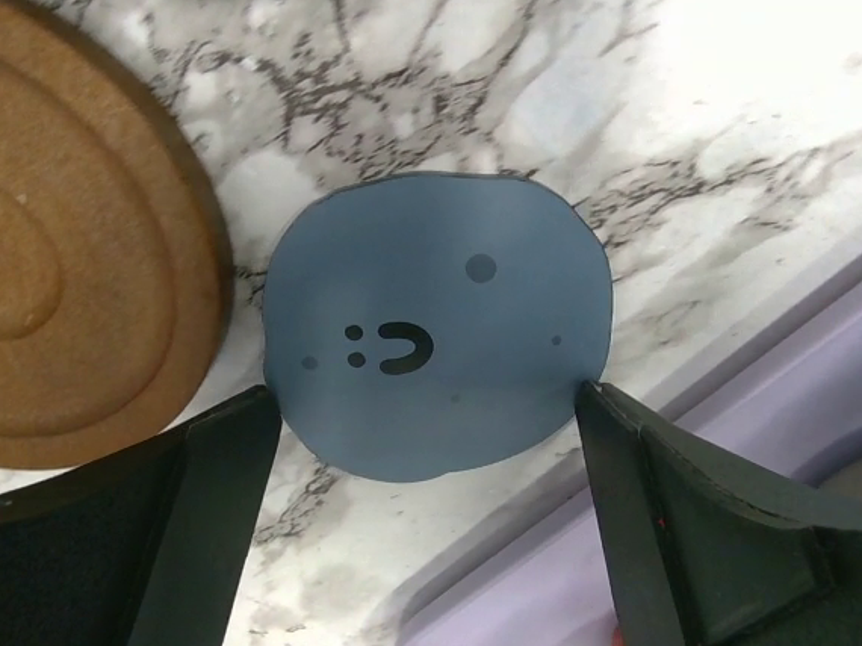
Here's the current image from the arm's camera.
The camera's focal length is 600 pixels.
Pulling the large dark brown coaster seen at (58, 315) to centre it in the picture: is the trailing edge its left or right side?
Left
Within the frame, could more equal-width items be lined up side by side to the left of the large dark brown coaster seen at (58, 315) than to its right?
No
